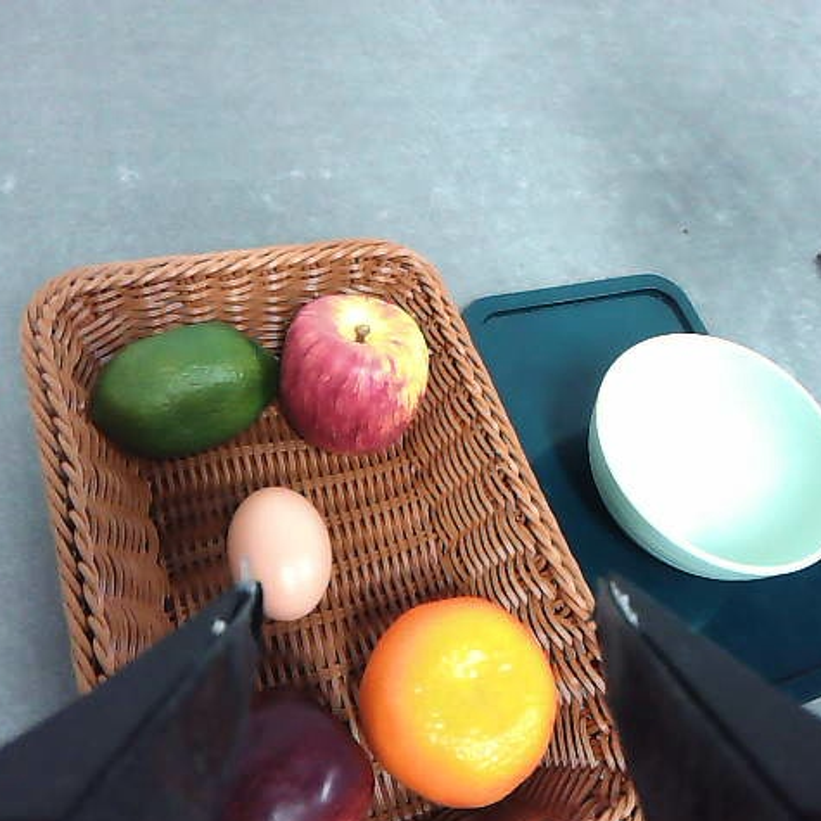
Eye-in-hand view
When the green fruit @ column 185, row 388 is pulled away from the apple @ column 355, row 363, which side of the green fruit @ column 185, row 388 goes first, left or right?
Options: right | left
left
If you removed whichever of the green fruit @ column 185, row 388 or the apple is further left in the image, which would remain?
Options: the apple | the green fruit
the apple
